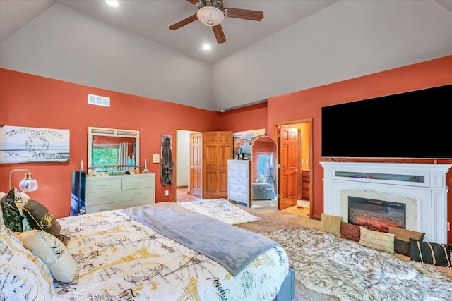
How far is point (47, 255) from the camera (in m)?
1.125
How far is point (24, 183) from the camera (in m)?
2.320
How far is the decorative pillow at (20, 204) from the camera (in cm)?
152.3
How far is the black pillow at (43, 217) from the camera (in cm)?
157.6
